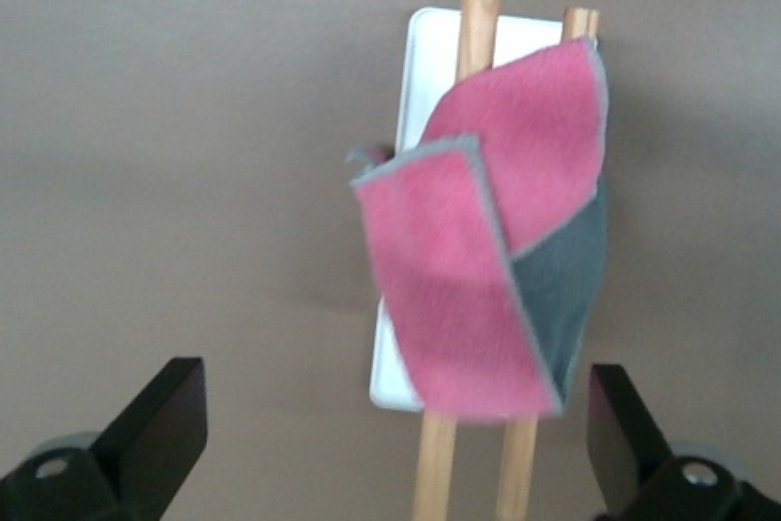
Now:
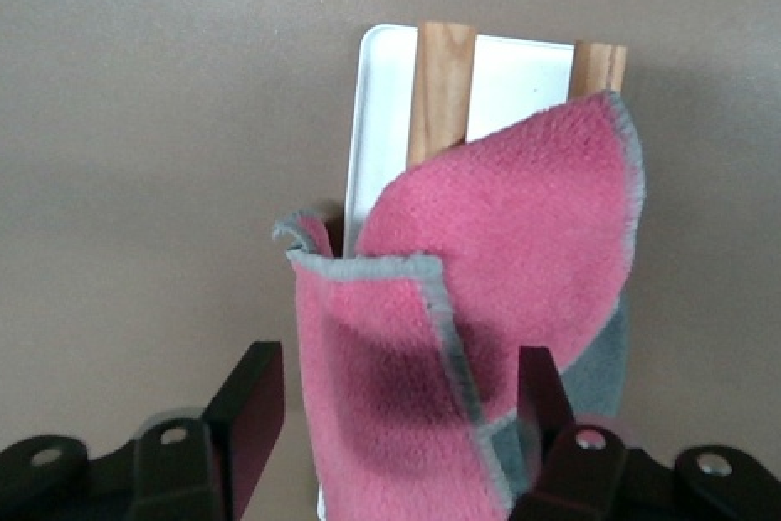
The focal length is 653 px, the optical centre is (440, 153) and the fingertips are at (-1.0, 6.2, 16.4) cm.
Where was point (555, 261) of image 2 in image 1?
[551, 147]
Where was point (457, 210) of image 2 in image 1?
[488, 108]
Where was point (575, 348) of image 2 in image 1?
[566, 212]
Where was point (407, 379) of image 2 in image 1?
[455, 220]
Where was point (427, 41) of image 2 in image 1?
[467, 2]
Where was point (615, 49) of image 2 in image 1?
[591, 12]
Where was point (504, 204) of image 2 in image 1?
[518, 105]
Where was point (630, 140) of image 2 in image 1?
[598, 65]
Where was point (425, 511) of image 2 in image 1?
[465, 311]
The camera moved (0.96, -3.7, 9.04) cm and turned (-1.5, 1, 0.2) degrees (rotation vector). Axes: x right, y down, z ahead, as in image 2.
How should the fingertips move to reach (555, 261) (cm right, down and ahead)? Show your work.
In image 1: (551, 147)
Lens distortion: small
Corrected for the turn = (551, 147) rotated by (1.5, -1, -0.2) degrees = (539, 130)
Disparity in y = 130 − 261 = -131 px
Pixels from centre = 130 − 153 = -23 px
Depth = (focal length × move down − pixels from centre × move ahead) ÷ disparity = (653 × (-3.7) − (-23) × 9.04) ÷ (-131) = (-2416.1 − (-207.92)) ÷ (-131) = -2208.18 ÷ (-131) = 16.9 cm
Right of the camera = (x − centre x) × depth ÷ focal length = (555 − 440) × 16.9 ÷ 653 = 3.0 cm
Down from the camera = (y − centre y) × depth ÷ focal length = (261 − 153) × 16.9 ÷ 653 = 2.8 cm
Offset = (right, down, depth) − fingertips = (3.0, 2.8, 16.9) − (-1.0, 6.2, 16.4) = (4.0, -3.4, 0.5) cm
Between the fingers? no
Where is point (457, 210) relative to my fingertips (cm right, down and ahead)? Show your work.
In image 1: (488, 108)
Lens distortion: small
Corrected for the turn = (488, 108) rotated by (1.5, -1, -0.2) degrees = (476, 91)
Disparity in y = 91 − 210 = -119 px
Pixels from centre = 91 − 153 = -62 px
Depth = (focal length × move down − pixels from centre × move ahead) ÷ disparity = (653 × (-3.7) − (-62) × 9.04) ÷ (-119) = (-2416.1 − (-560.48)) ÷ (-119) = -1855.62 ÷ (-119) = 15.6 cm
Right of the camera = (x − centre x) × depth ÷ focal length = (457 − 440) × 15.6 ÷ 653 = 0.4 cm
Down from the camera = (y − centre y) × depth ÷ focal length = (210 − 153) × 15.6 ÷ 653 = 1.4 cm
Offset = (right, down, depth) − fingertips = (0.4, 1.4, 15.6) − (-1.0, 6.2, 16.4) = (1.4, -4.8, -0.8) cm
Between the fingers? no
